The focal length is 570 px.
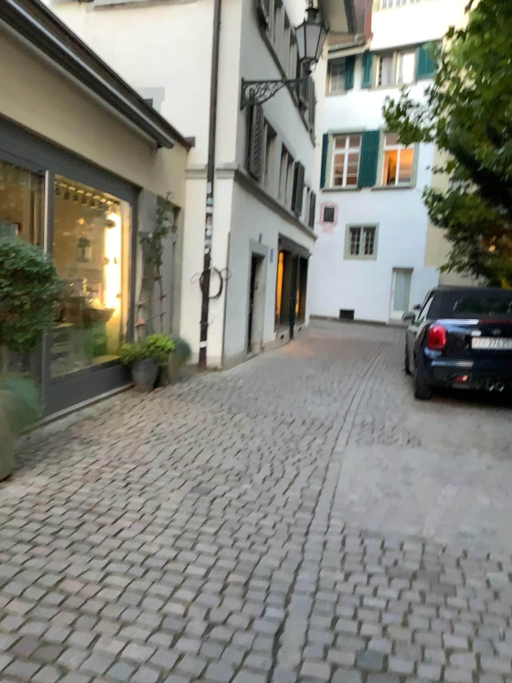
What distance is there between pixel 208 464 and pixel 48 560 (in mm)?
1547

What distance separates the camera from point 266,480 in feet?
12.2

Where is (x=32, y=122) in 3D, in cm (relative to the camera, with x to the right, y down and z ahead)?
(-168, -159, 428)

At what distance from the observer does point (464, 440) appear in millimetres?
4824

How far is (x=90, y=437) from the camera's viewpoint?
4.38 meters

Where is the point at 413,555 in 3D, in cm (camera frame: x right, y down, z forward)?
(77, 107, 278)

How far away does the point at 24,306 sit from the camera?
138 inches

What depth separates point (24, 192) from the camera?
4422 mm

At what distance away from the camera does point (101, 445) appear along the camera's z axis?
4199 millimetres

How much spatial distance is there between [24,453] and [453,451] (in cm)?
321

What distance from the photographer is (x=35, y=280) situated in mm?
3467

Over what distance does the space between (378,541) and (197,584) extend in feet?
3.32

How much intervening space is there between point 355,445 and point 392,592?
2.20m

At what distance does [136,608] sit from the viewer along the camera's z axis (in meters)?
2.20

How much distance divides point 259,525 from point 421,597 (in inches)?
36.9

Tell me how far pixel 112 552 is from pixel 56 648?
68cm

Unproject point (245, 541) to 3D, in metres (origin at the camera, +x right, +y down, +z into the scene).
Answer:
(-0.05, 1.03, 2.84)

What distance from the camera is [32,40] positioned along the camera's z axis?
402 centimetres
